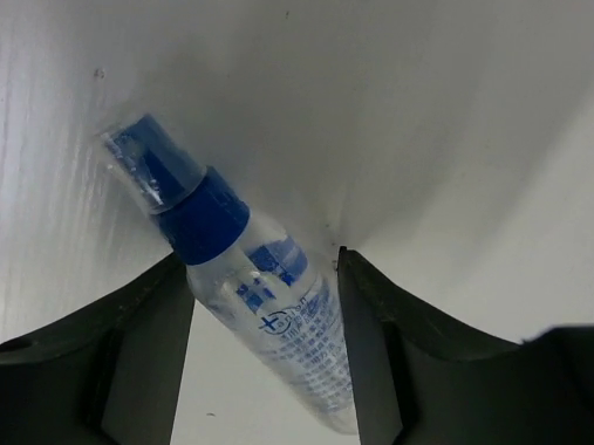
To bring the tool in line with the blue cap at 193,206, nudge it left.
